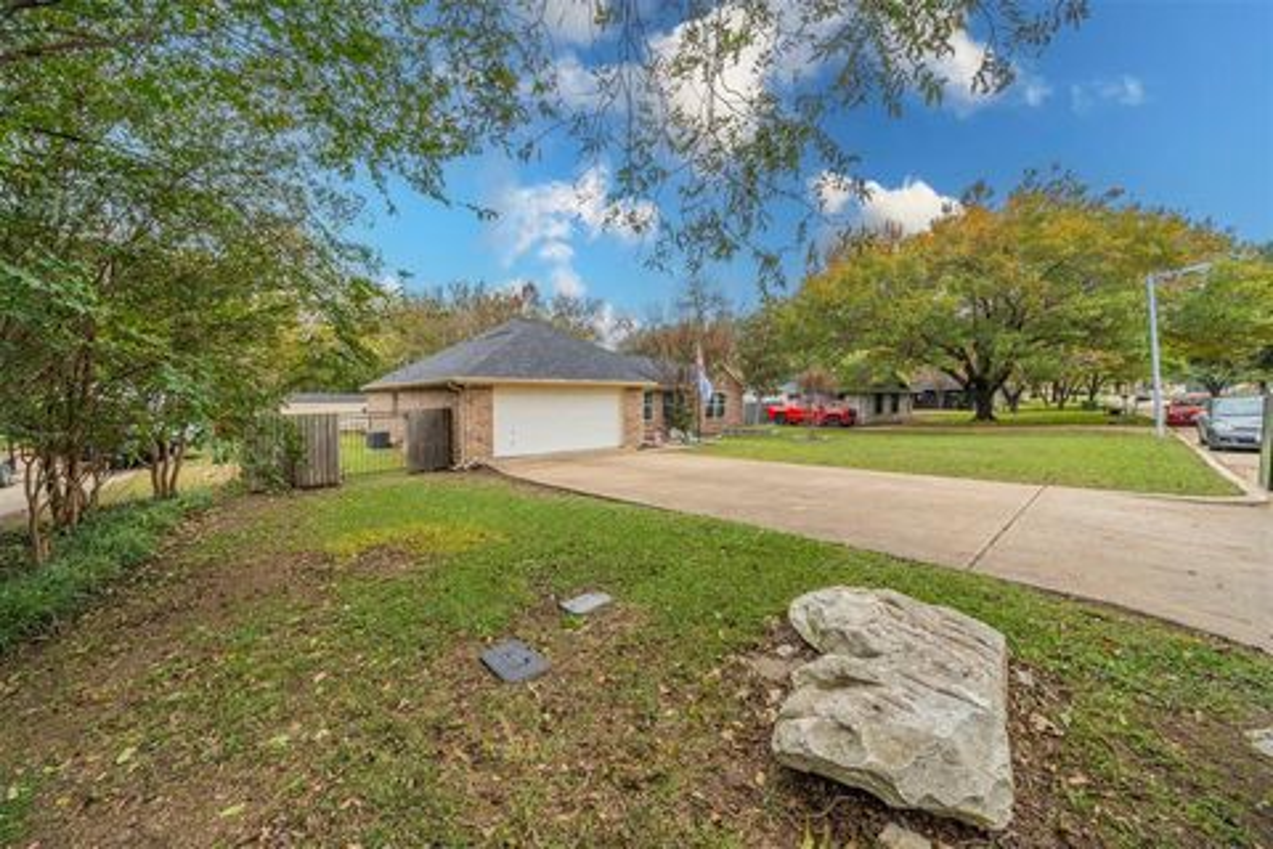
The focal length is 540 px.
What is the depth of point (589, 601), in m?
4.109
